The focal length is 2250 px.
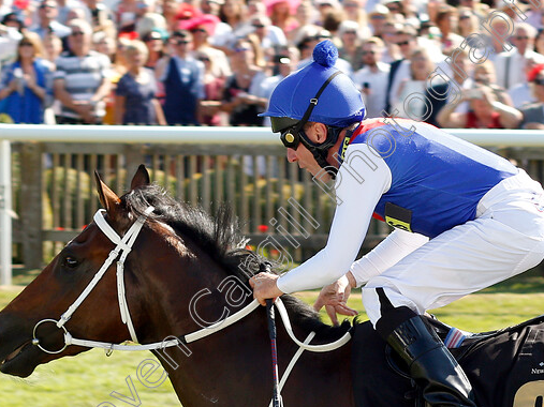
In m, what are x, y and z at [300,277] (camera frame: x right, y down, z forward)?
(0.08, 0.20, 6.18)

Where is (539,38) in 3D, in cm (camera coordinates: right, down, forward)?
(212, -132, 1793)

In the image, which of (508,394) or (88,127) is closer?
(508,394)

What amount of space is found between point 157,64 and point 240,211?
99.6 inches

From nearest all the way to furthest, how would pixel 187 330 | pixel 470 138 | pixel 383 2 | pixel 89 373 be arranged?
pixel 187 330
pixel 89 373
pixel 470 138
pixel 383 2

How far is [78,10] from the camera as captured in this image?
2094cm

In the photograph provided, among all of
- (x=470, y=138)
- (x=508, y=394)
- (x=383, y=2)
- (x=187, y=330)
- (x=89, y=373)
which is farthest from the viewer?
(x=383, y=2)

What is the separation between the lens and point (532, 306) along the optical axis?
14579 mm

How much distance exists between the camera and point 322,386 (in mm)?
6500

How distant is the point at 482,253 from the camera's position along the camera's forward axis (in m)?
6.34

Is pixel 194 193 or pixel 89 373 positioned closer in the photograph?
pixel 89 373

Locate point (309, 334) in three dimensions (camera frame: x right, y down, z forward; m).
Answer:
(0.11, 0.39, 6.75)

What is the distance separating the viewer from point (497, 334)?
20.7 feet

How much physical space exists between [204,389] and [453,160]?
3.42 feet

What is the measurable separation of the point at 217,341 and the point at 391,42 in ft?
39.0

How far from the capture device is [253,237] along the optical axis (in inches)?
623

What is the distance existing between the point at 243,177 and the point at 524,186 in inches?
385

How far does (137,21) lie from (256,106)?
12.3 ft

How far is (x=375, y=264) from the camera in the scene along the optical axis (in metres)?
7.31

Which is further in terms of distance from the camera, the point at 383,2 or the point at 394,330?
the point at 383,2

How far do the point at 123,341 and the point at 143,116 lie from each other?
34.0 feet

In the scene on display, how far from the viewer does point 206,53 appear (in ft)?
60.2

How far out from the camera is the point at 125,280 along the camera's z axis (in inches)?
273
